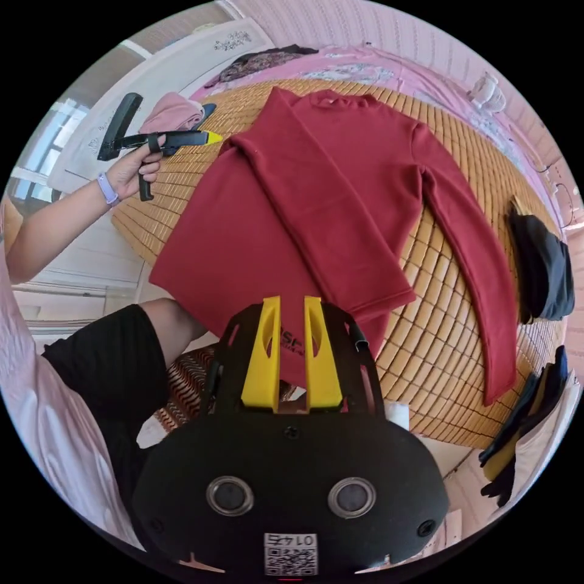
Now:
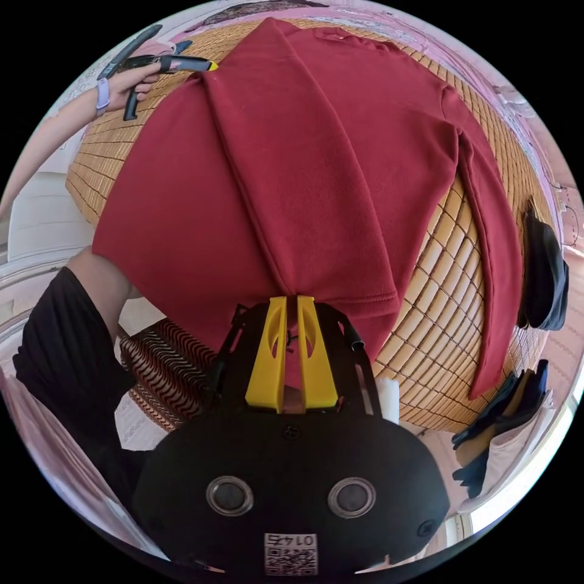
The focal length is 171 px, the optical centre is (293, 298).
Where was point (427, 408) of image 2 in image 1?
[440, 417]
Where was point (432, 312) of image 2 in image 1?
[419, 320]
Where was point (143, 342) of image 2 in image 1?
[181, 362]
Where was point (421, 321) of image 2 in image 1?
[411, 329]
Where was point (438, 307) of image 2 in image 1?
[425, 316]
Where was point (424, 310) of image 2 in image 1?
[412, 319]
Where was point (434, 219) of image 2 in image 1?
[406, 247]
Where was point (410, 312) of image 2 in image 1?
[399, 321]
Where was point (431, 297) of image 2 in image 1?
[416, 308]
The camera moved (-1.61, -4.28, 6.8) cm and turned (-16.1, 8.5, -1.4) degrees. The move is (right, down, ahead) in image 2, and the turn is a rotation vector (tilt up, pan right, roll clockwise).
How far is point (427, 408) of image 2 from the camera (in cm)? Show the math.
Match in image 1: (440, 417)
Lens distortion: too large to triangulate
Estimated depth ≈ 20.4 cm
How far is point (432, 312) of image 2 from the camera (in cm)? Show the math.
Match in image 1: (419, 320)
Lens distortion: too large to triangulate
Estimated depth ≈ 16.6 cm
